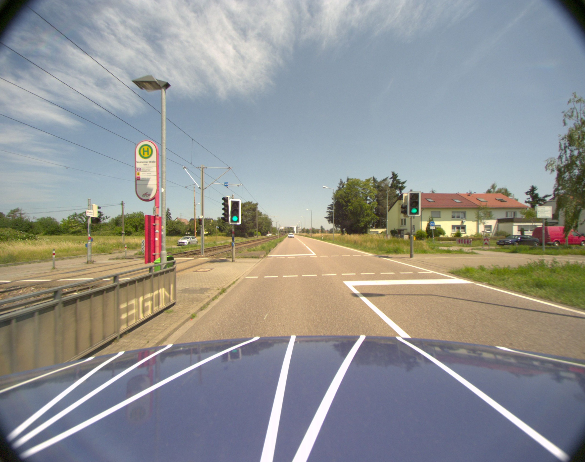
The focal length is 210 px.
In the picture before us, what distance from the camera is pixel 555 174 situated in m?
16.2

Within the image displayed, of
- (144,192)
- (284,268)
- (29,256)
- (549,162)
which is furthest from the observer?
(549,162)

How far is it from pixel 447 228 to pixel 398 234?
8.96 meters

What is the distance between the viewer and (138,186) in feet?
15.2

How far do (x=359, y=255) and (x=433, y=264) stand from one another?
5.36 m

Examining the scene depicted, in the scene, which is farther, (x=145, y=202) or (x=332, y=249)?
(x=332, y=249)

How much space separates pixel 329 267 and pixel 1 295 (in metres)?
11.3

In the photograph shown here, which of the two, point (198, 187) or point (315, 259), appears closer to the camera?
point (315, 259)

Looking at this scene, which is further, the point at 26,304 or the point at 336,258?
the point at 336,258

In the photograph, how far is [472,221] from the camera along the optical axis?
40333 millimetres

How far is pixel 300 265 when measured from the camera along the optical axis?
34.3 ft

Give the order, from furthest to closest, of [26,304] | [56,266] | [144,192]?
[56,266] → [26,304] → [144,192]

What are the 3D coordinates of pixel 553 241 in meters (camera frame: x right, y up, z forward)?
(30.83, -0.91, 24.37)

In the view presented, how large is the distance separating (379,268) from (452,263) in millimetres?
4137

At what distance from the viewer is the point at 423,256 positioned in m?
13.2

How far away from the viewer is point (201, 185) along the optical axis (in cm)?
1675

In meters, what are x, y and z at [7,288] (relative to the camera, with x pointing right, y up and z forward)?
(-9.46, -1.84, 6.79)

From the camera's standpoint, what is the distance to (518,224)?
38.0 m

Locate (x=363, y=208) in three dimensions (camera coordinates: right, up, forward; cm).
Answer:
(1808, 638, 5283)

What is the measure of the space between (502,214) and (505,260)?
4163 centimetres

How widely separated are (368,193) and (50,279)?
67980 mm

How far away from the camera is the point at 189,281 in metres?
7.34

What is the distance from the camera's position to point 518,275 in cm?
673
